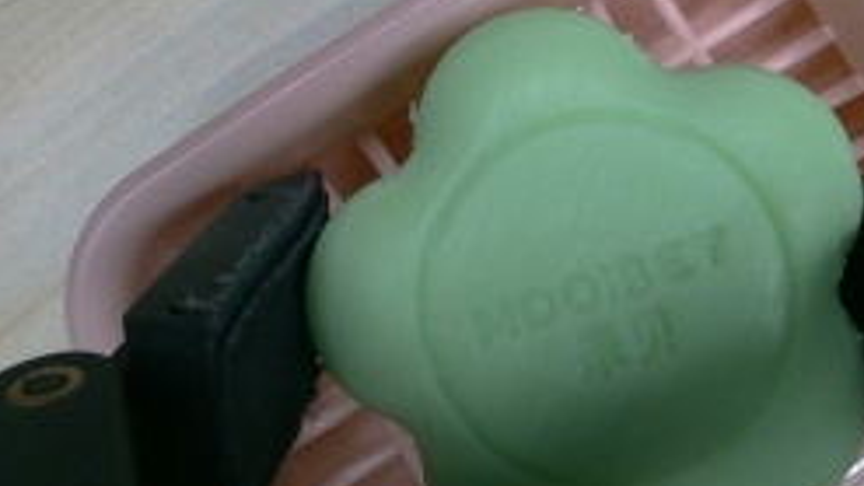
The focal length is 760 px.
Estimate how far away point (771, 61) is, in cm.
12.4
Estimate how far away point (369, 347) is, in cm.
7.2
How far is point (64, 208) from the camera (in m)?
0.13
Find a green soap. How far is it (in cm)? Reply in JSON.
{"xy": [571, 295], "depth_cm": 7.0}
